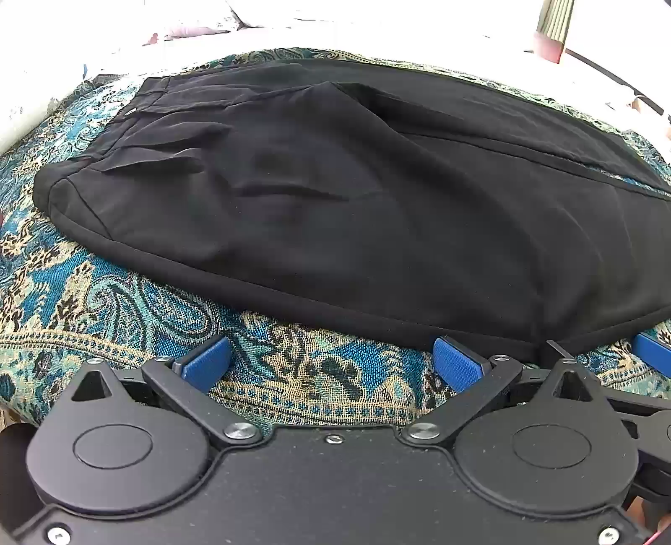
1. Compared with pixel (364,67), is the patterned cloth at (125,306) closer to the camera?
Yes.
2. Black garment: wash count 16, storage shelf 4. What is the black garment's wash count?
16 washes
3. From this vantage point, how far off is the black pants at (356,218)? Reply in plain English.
The distance between the lens and the black pants at (356,218) is 7.8 in.
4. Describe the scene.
A black garment is laid out on a blue and beige paisley fabric. Dark gripper parts with blue pads are visible along the bottom edge, and the background is very bright and washed out.
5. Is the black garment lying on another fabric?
Yes, it is.
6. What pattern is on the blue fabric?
Paisley and floral motifs
